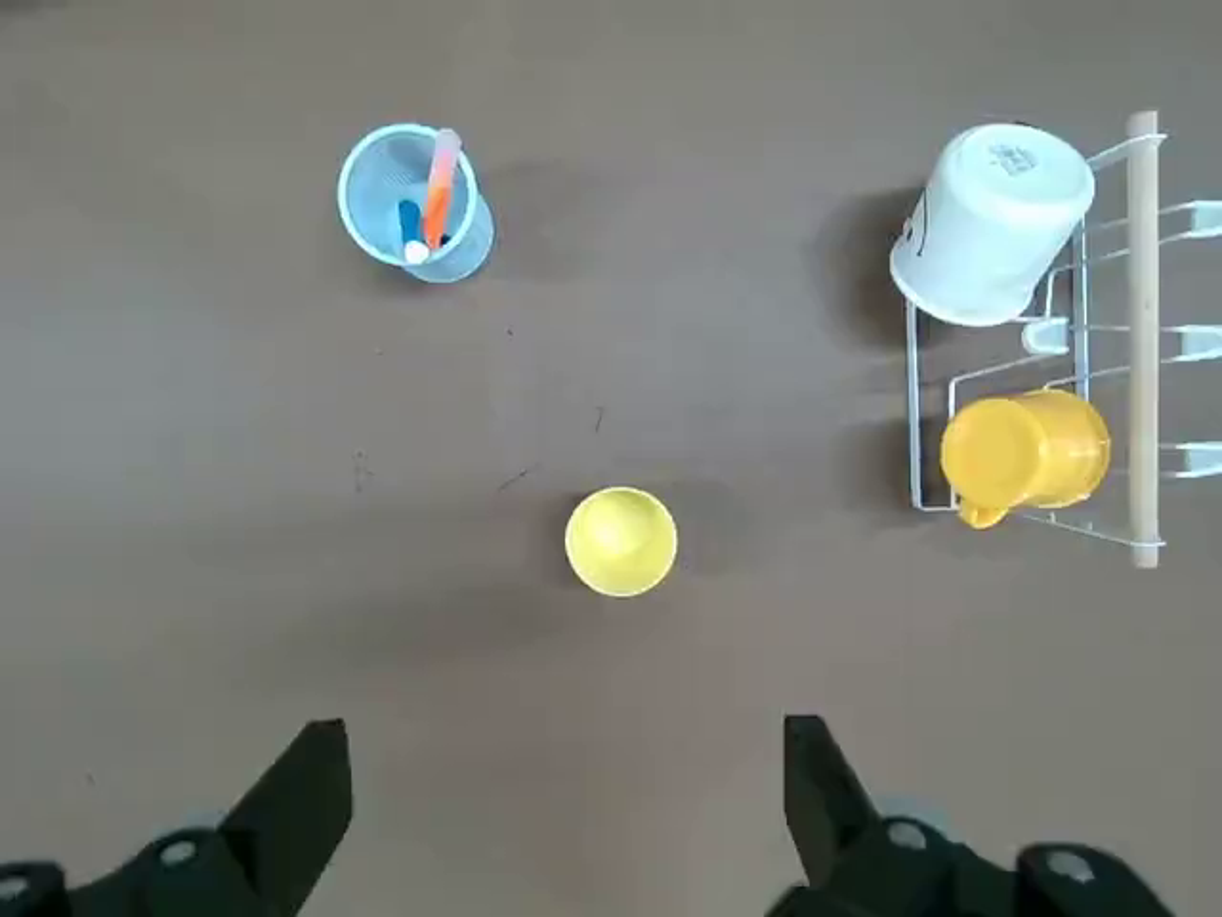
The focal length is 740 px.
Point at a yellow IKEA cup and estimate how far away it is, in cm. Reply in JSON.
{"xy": [1037, 447], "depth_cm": 41.8}
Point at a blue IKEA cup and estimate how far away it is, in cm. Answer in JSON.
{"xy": [384, 172], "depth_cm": 50.5}
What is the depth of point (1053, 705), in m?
0.594
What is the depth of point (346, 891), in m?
0.625
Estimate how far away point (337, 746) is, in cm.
13.7
